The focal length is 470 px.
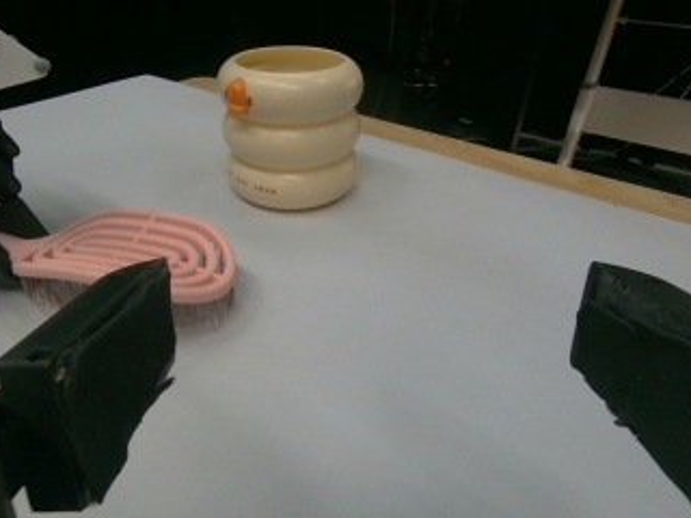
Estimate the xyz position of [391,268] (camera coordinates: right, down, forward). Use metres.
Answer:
(0.029, 0.006, 0.294)

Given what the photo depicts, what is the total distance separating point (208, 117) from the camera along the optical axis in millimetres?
501

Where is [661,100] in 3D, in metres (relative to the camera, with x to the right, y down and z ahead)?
(0.931, -0.468, 1.417)

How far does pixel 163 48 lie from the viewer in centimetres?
135.7

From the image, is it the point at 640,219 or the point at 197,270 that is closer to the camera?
the point at 197,270

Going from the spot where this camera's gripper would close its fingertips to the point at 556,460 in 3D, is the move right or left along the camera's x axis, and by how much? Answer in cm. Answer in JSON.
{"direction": "right", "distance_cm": 8.2}

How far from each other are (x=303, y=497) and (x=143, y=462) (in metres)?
0.066

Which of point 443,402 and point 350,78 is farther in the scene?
point 350,78

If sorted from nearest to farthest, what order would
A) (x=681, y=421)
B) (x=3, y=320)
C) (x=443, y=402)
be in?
(x=681, y=421) < (x=443, y=402) < (x=3, y=320)

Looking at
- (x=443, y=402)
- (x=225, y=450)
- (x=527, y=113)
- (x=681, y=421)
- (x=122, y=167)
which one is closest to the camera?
(x=681, y=421)

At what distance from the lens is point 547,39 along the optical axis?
1566 millimetres

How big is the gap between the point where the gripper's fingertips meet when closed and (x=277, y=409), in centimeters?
11.7

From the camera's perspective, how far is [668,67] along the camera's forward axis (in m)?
1.547

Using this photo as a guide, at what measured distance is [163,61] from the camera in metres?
1.374

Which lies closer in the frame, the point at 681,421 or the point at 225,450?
the point at 681,421

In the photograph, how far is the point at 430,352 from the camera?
0.784 ft

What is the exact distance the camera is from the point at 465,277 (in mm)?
290

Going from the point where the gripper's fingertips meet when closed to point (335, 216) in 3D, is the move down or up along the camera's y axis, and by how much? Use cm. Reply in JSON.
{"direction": "up", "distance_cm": 3.9}

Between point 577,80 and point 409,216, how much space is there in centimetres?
159.9

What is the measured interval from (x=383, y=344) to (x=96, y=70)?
1301 millimetres

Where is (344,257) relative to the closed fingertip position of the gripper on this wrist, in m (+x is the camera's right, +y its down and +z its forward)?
(-0.005, -0.009, 0.190)

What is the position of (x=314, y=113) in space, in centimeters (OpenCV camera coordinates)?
(-2.0, -9.4, 30.3)

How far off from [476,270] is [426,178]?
0.128 metres

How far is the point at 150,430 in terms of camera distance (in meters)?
0.196

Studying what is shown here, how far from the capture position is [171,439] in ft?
0.634

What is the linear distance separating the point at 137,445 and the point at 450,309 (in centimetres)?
17.1

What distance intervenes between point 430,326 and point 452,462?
78 mm
